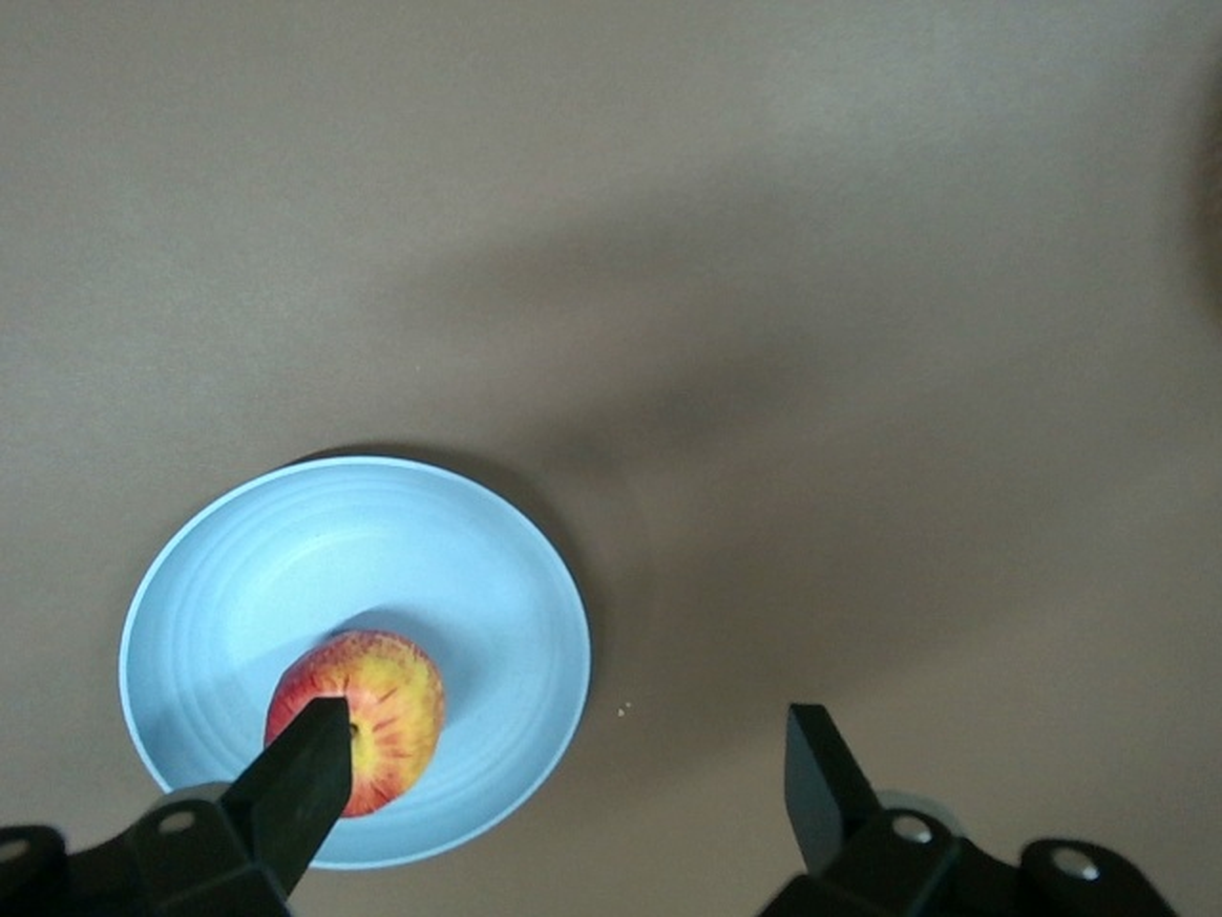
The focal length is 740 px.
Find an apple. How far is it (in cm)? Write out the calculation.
Position in the image: (388, 679)
Edge pixels: (302, 656), (422, 771)
Span in the image = √((422 - 302)² + (771 - 656)²) = 166 px
True span ≈ 6.7 cm
Distance = focal length · true span / span in the image = 740 · 6.7 / 166 = 29.9 cm
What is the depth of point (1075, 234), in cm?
37.9
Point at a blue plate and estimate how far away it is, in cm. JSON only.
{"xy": [329, 545], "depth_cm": 33.2}
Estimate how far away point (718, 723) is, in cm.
39.7
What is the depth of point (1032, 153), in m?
0.36
